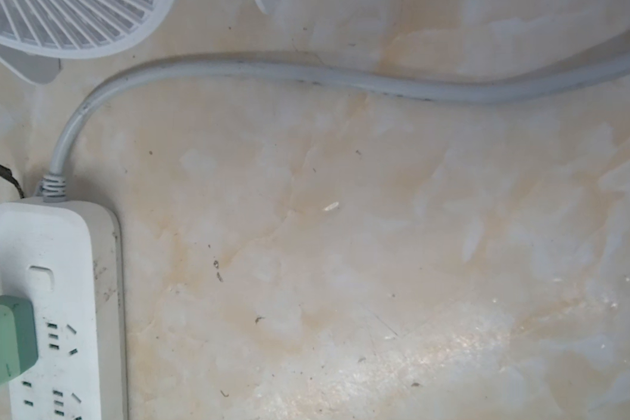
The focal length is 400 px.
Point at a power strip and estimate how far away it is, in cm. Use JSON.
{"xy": [54, 242], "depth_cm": 21.8}
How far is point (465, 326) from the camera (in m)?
0.182
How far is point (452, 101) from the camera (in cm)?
16.7
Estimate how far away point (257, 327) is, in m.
0.218
